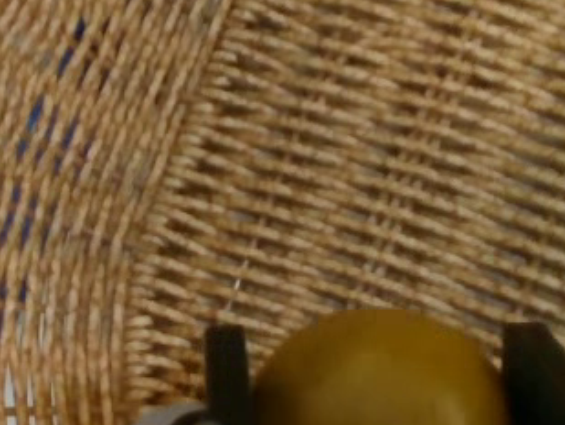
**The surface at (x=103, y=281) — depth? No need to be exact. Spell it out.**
Twenty-five centimetres.

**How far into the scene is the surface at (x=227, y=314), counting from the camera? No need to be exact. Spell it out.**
Twenty-five centimetres.

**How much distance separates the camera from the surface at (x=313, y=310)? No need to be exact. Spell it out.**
Twenty-four centimetres.

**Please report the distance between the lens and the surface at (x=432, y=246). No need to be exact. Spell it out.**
Twenty-four centimetres.

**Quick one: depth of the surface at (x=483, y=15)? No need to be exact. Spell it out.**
Twenty-five centimetres.

